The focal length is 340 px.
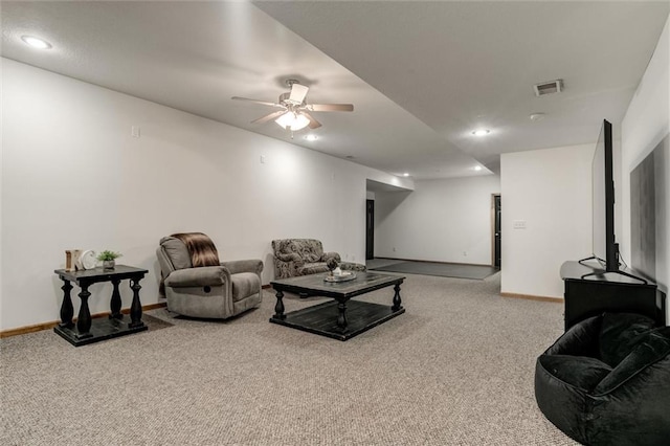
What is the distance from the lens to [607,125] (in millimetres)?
2426

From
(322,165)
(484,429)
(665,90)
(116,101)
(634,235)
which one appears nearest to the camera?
(484,429)

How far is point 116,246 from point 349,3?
3.69m

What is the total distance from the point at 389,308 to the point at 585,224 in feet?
10.7

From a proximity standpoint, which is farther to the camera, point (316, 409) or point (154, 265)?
point (154, 265)

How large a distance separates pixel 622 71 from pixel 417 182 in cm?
811

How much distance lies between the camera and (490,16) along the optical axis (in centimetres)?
200

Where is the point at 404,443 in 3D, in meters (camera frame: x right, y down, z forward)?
(0.34, 1.09, 1.67)

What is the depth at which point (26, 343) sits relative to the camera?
119 inches

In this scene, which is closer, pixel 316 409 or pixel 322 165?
pixel 316 409

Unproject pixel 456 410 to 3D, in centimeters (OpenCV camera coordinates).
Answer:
(72, 110, 198)

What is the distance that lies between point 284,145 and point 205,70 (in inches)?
112

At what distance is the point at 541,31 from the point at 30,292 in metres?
4.89

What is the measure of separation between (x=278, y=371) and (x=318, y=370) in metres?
0.30

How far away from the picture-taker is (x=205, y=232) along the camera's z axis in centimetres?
487

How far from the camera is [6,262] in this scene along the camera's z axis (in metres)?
3.21

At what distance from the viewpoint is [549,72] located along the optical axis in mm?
2715

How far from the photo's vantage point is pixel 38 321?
3400 mm

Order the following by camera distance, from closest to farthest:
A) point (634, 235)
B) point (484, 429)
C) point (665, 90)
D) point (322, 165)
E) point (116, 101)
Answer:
point (484, 429) < point (665, 90) < point (634, 235) < point (116, 101) < point (322, 165)

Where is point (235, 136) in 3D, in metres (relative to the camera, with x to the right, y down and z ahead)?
(-1.56, -1.35, 5.27)

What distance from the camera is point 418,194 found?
10766 millimetres

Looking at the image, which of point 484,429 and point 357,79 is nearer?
point 484,429

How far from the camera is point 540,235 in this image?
17.4 feet
